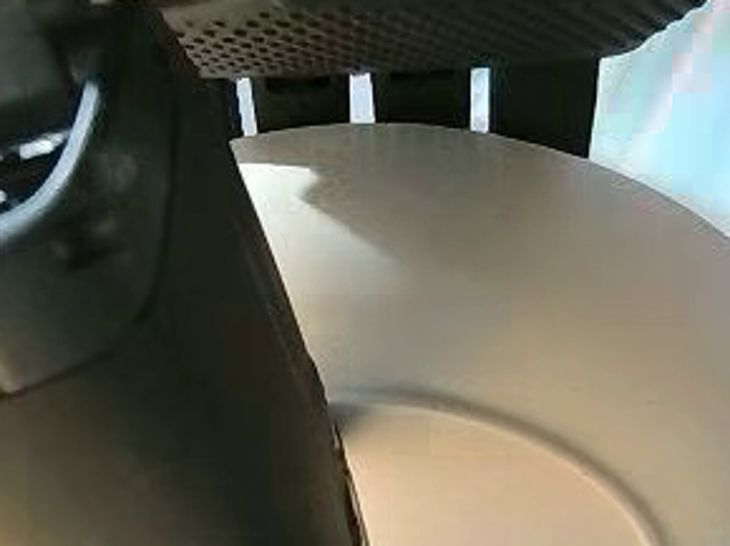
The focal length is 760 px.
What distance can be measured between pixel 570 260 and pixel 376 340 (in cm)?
3.2

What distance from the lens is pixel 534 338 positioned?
111 mm

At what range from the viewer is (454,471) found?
117 millimetres

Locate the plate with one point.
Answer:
(552, 486)

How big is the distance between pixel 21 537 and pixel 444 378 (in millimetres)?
59

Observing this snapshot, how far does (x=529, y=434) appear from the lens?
0.109 metres

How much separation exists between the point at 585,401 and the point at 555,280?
1.8 cm

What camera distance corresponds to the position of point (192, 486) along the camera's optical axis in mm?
65

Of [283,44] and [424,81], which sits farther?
[424,81]

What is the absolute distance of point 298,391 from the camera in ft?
0.244

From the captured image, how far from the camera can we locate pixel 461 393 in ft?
0.352

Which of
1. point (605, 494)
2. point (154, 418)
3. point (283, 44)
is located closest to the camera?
point (154, 418)

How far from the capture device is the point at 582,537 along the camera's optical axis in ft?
0.400

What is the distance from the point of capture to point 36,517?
6.8 cm

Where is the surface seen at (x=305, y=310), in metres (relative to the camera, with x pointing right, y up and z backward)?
(-0.008, -0.006, -0.108)

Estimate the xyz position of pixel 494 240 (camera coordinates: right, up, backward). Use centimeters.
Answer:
(1.9, 0.5, -11.5)

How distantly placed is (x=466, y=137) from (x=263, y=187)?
3.3 cm

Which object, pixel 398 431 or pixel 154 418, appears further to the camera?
pixel 398 431
